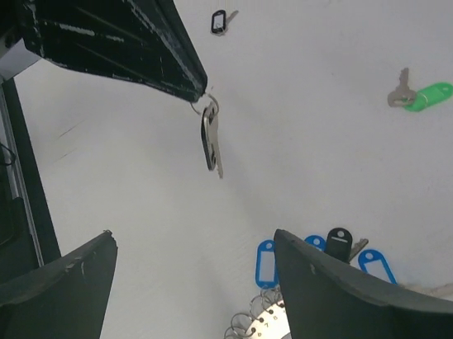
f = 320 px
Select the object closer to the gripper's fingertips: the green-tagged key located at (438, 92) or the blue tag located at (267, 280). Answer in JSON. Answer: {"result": "blue tag"}
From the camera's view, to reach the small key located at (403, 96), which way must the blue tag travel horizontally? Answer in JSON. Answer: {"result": "right"}
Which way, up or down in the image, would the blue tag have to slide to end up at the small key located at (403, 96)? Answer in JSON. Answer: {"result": "up"}
